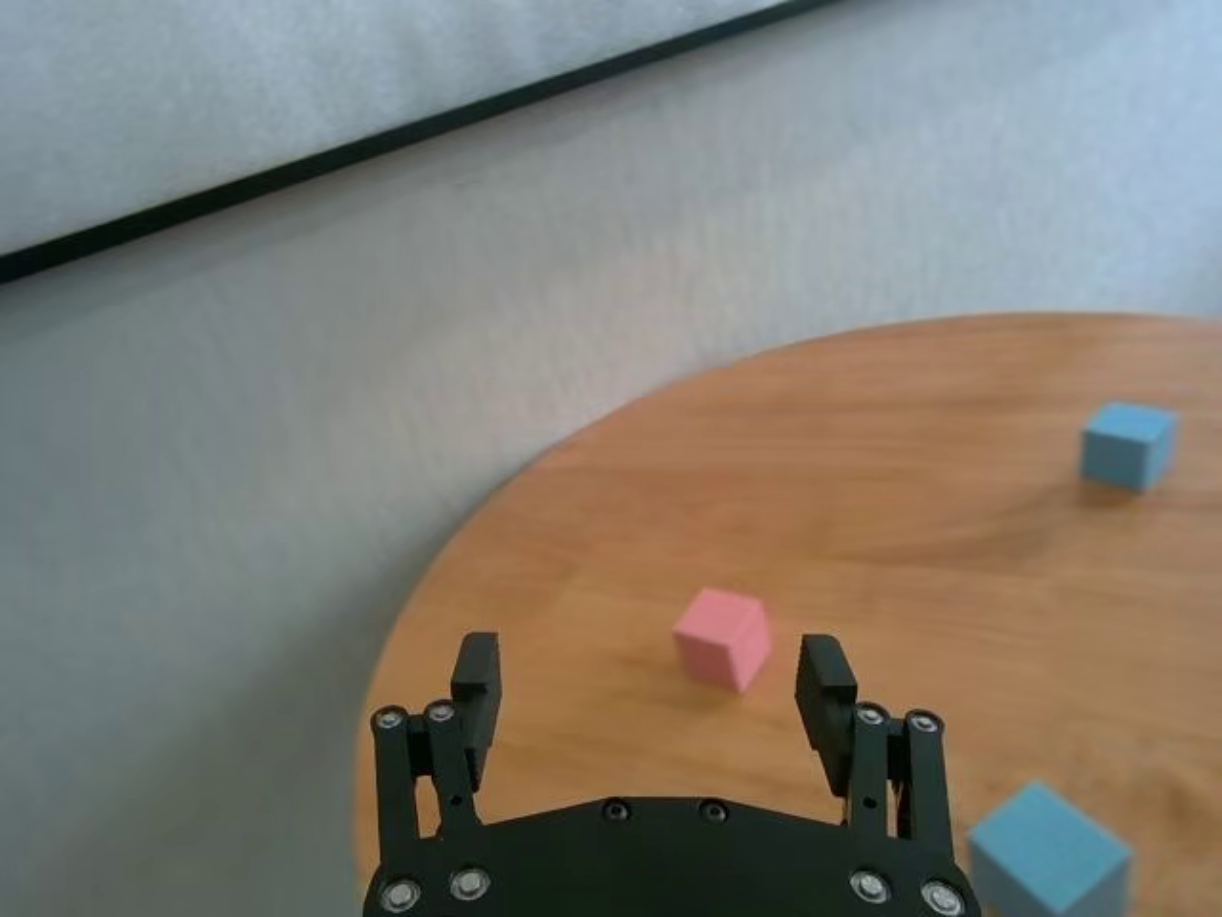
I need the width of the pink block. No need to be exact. Something like 4 cm.
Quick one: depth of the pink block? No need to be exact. 32 cm or so.
